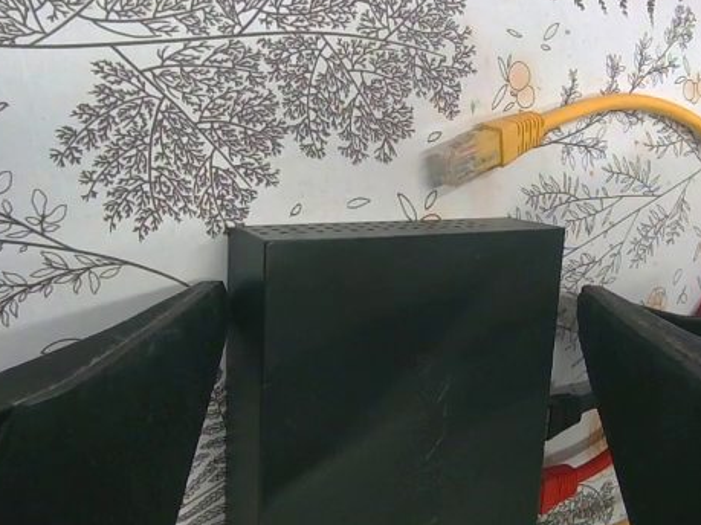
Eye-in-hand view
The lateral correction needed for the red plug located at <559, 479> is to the right.
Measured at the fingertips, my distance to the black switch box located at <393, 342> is 0.5 inches.
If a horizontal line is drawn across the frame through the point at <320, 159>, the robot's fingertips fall below it.
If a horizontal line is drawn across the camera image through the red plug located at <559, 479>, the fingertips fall above it.
